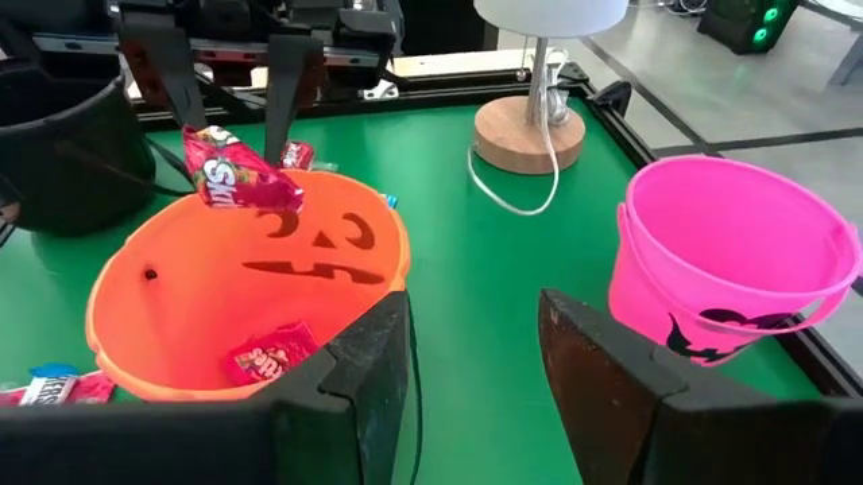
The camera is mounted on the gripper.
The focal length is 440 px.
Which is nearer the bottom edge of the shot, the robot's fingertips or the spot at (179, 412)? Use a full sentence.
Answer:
The spot at (179, 412) is nearer the bottom of the shot than the robot's fingertips.
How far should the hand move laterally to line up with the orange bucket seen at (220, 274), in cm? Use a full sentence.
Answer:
The horizontal offset in the image from the tool tip to the orange bucket seen at (220, 274) is 17.1 centimetres to the left.
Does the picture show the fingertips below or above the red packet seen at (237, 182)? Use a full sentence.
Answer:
In the picture, the fingertips are below the red packet seen at (237, 182).
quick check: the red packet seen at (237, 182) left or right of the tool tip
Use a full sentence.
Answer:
With the gripper as reference, the red packet seen at (237, 182) sits to the left.
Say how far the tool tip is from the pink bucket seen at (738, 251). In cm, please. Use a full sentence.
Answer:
Measured from the fingertips, the pink bucket seen at (738, 251) is 36.4 centimetres away.
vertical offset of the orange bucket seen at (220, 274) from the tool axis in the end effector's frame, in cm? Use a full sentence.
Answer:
The up/down offset of the orange bucket seen at (220, 274) from the tool axis, in the gripper frame, is 8.6 centimetres down.
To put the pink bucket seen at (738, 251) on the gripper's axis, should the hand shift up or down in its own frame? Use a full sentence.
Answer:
In gripper coordinates, pointing straight at the pink bucket seen at (738, 251) requires the gripper to move down.
